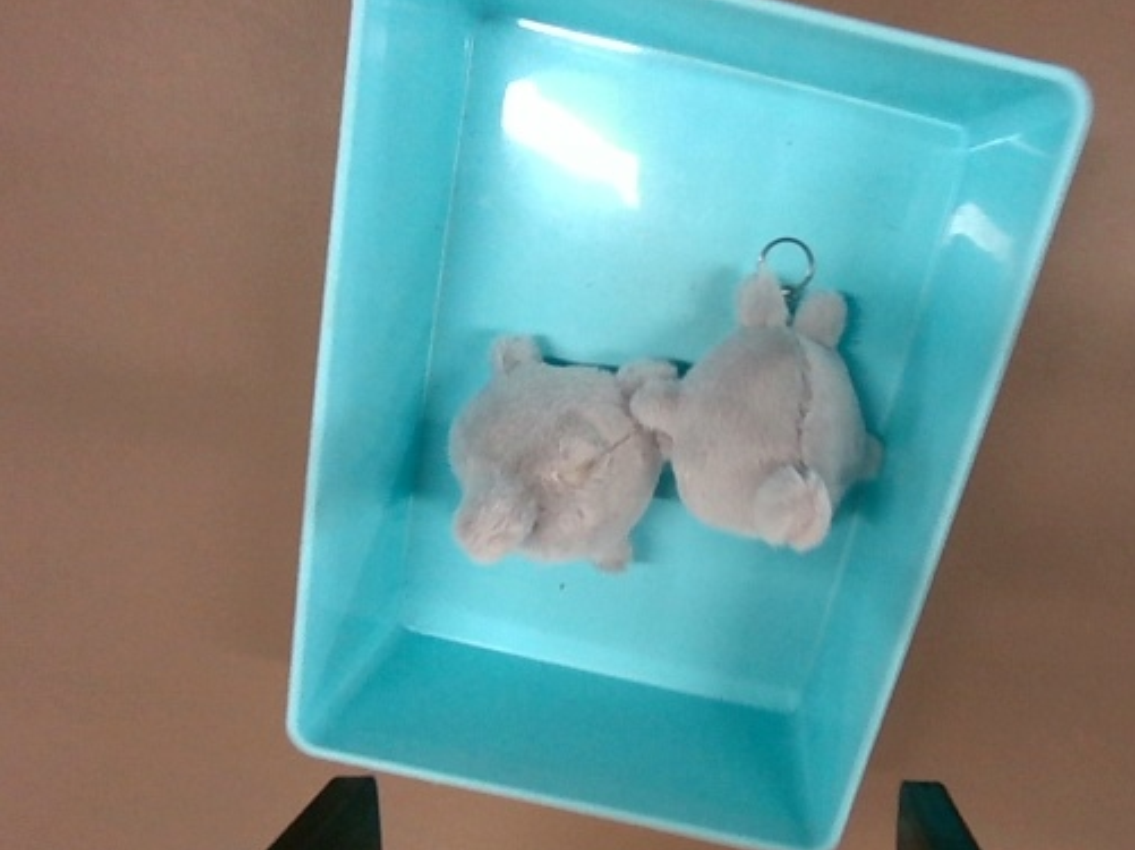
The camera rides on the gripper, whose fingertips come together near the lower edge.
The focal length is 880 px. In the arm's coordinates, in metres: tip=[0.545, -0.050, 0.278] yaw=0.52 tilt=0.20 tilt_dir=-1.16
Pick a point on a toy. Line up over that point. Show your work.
Toy: at (653, 431)
Going straight down, the gripper lands at: (679, 497)
Offset right in the picture ≈ -0.012 m
Offset up in the picture ≈ 0.024 m
Picture right, in the arm's axes = (cos(yaw), sin(yaw)) = (cos(0.52), sin(0.52)) = (0.868, 0.497)
Picture up, in the arm's axes = (-sin(yaw), cos(yaw)) = (-0.497, 0.868)
Move = offset right · picture right + offset up · picture up = -0.012 · (0.868, 0.497) + 0.024 · (-0.497, 0.868) = (-0.022, 0.015) m
New position = tip + move = (0.545, -0.050) + (-0.022, 0.015) = (0.523, -0.035) m
Length of the move = √((-0.022)² + 0.015²) = 0.027 m
Lined up already (within 0.02 m)? 0.027 ≥ 0.02, so no
